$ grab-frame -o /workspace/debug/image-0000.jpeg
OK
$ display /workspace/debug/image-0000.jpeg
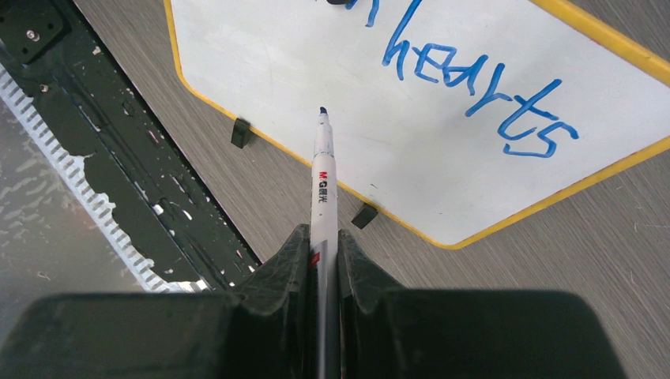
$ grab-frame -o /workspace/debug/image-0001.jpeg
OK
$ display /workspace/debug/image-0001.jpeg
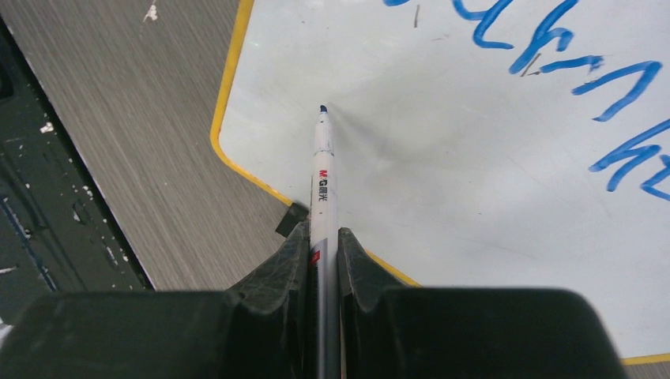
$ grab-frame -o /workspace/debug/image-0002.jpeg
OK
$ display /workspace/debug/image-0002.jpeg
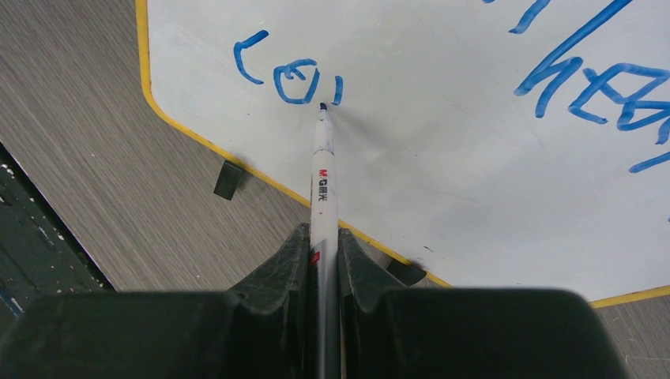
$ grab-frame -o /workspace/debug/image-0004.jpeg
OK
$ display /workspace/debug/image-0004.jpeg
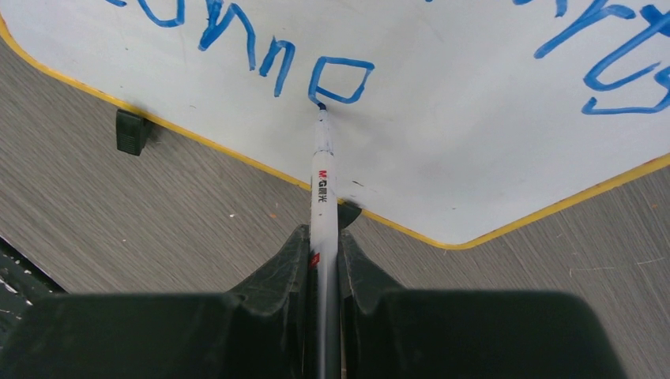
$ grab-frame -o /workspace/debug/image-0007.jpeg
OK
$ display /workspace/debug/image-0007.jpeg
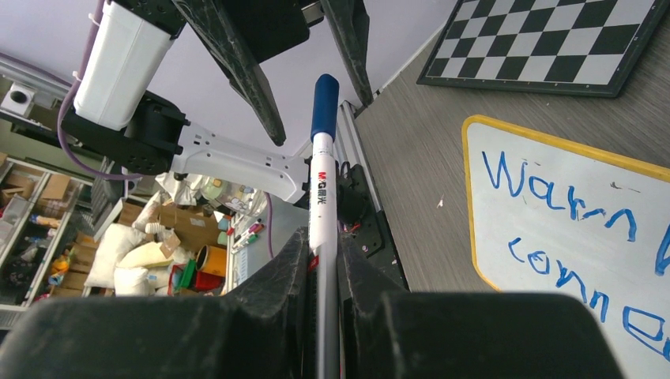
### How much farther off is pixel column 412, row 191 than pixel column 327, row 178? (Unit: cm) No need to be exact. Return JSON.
{"answer_cm": 43}

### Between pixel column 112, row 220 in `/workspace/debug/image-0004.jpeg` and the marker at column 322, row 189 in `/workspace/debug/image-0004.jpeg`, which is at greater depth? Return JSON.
{"answer": "pixel column 112, row 220 in `/workspace/debug/image-0004.jpeg`"}

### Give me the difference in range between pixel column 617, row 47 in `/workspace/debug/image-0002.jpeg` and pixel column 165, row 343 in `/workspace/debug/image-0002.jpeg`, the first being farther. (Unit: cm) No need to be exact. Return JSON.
{"answer_cm": 8}

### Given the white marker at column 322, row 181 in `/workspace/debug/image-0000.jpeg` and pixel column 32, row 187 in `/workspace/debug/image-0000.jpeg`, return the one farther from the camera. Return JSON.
{"answer": "pixel column 32, row 187 in `/workspace/debug/image-0000.jpeg`"}

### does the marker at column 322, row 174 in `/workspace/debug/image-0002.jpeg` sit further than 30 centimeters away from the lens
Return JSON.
{"answer": false}

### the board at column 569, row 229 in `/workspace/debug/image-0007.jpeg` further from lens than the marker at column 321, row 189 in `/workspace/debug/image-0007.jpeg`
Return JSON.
{"answer": true}

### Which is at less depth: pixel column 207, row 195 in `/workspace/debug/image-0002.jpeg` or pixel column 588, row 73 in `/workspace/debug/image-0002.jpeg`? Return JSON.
{"answer": "pixel column 588, row 73 in `/workspace/debug/image-0002.jpeg`"}

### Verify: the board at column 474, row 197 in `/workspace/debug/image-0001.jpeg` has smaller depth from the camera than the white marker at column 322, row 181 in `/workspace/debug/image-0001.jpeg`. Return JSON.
{"answer": false}

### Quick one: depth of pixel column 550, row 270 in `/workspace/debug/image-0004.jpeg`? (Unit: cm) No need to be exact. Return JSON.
{"answer_cm": 30}

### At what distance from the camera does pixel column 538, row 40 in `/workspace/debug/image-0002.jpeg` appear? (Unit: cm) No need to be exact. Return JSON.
{"answer_cm": 12}

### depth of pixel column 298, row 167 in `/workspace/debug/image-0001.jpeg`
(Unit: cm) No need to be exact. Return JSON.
{"answer_cm": 22}

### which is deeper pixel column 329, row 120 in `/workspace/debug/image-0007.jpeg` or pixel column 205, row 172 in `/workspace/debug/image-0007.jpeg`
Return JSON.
{"answer": "pixel column 205, row 172 in `/workspace/debug/image-0007.jpeg`"}

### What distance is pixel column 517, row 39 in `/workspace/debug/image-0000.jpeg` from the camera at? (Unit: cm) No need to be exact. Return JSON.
{"answer_cm": 16}

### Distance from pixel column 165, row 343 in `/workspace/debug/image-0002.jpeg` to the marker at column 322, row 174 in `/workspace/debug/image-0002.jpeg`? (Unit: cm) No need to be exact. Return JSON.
{"answer_cm": 11}

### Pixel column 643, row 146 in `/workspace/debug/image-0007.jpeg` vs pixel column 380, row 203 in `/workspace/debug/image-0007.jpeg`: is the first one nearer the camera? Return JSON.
{"answer": true}

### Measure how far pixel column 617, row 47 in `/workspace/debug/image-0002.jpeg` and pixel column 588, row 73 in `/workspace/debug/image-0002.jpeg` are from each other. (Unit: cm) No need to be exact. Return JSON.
{"answer_cm": 1}

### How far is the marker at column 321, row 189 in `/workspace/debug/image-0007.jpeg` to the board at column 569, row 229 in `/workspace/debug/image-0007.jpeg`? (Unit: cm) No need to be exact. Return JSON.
{"answer_cm": 22}

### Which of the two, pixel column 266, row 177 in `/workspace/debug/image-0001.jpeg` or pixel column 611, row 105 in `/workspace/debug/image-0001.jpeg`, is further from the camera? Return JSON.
{"answer": "pixel column 266, row 177 in `/workspace/debug/image-0001.jpeg`"}

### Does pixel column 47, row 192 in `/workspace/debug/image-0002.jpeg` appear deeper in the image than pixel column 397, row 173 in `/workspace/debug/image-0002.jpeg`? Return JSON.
{"answer": true}

